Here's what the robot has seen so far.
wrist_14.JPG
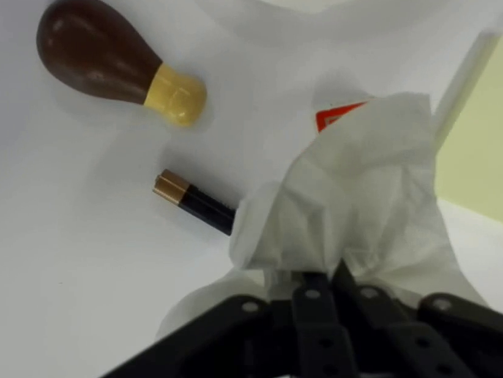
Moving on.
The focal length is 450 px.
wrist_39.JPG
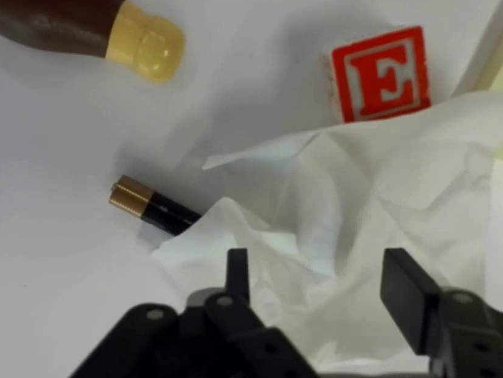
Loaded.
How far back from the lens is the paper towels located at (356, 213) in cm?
17.0 cm.
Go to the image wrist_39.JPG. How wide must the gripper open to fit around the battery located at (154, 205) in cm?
1.4 cm.
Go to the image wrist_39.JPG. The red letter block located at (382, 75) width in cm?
3.0 cm.
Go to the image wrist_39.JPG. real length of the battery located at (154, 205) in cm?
3.7 cm.
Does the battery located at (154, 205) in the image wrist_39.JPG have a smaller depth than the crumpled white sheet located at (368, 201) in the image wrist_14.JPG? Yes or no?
No.
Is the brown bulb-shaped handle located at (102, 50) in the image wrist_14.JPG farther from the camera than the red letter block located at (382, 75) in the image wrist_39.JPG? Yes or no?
Yes.
